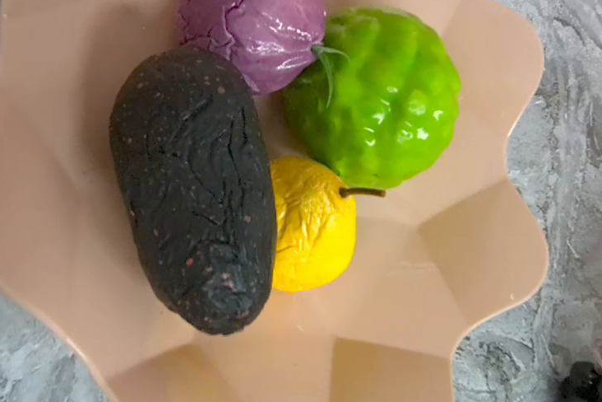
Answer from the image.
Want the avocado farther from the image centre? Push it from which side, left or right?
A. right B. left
A. right
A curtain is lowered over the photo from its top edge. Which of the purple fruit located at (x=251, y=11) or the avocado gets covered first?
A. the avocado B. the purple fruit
B. the purple fruit
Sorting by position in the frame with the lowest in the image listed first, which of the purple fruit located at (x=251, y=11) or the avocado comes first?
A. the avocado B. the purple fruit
A. the avocado
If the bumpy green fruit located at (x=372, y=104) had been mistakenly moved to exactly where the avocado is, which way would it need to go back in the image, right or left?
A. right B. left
A. right
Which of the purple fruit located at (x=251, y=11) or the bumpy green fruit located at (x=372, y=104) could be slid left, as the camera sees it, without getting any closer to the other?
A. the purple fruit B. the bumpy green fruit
A. the purple fruit
